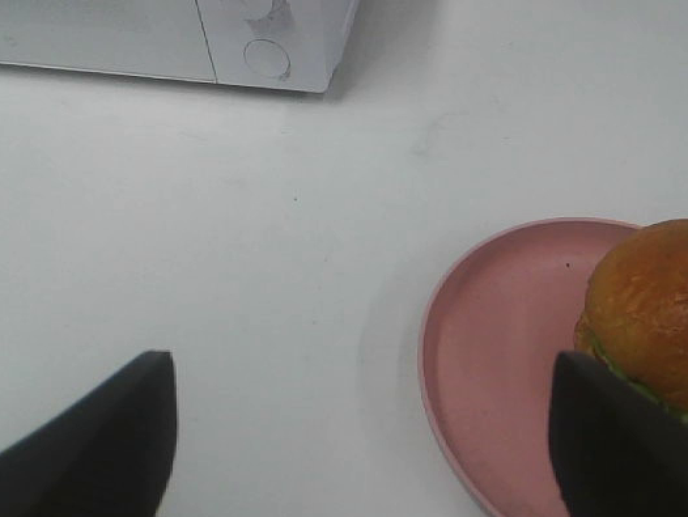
Seen from the camera, the round pink plate at (x=509, y=344) lies at a depth of 0.39 m.
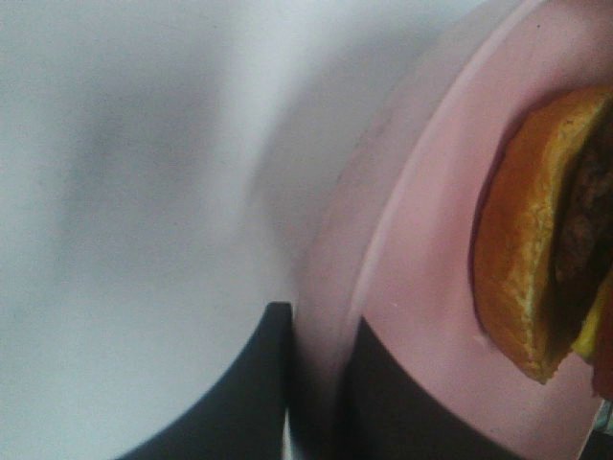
Seen from the camera, pixel (x=43, y=371) lies at a depth of 0.14 m.
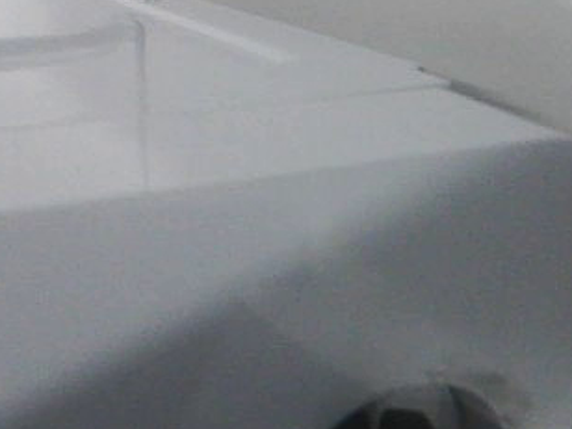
Seen from the camera, the microwave at (x=140, y=294) lies at a depth of 0.09 m.
